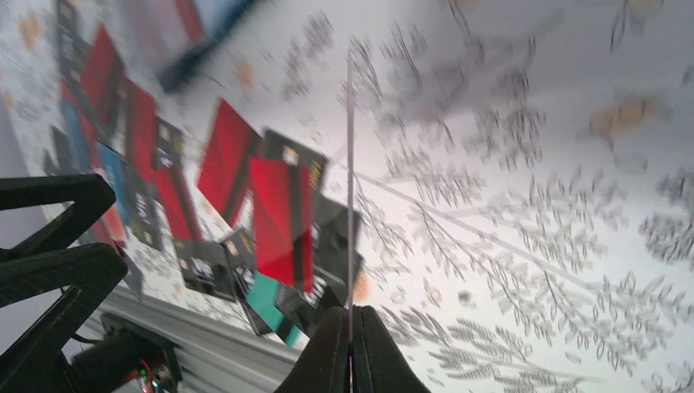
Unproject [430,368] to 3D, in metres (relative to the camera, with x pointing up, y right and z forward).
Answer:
(-0.094, 0.046, 0.194)

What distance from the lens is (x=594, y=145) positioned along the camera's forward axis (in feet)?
0.410

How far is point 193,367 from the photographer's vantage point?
0.386 metres

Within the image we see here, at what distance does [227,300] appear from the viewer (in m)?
0.306

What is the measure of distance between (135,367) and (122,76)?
34.5 cm

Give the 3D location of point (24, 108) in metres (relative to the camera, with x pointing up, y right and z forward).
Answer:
(0.132, -0.469, 0.504)

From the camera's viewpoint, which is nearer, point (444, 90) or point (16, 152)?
point (444, 90)

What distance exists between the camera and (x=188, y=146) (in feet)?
0.914

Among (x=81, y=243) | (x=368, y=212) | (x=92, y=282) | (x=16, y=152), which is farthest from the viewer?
(x=16, y=152)

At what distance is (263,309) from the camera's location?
0.901 feet

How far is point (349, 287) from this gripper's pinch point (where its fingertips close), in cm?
11.9

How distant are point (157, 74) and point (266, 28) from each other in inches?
5.18

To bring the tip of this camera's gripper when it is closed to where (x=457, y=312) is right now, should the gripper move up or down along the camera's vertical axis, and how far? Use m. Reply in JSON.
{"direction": "down", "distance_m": 0.023}

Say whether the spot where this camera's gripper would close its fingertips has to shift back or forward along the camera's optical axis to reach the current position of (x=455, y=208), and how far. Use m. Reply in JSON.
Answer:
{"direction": "forward", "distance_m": 0.067}

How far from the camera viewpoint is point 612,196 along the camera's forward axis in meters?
0.126

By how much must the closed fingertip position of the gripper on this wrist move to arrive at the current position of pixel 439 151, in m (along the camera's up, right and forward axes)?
(0.056, 0.040, 0.064)

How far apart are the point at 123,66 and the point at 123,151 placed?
85 millimetres

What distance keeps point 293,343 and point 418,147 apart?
0.593ft

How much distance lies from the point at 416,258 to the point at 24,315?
73.5 cm

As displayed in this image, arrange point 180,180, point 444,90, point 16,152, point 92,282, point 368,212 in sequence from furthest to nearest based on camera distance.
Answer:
point 16,152, point 180,180, point 368,212, point 444,90, point 92,282

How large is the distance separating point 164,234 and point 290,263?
0.173 m

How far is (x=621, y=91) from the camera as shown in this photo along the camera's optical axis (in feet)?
0.383

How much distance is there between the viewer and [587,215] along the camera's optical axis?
13.2cm

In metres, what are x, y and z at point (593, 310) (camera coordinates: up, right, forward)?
(-0.044, 0.098, 0.139)

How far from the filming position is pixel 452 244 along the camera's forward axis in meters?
0.168

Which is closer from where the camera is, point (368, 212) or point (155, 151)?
point (368, 212)

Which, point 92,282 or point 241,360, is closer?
point 92,282
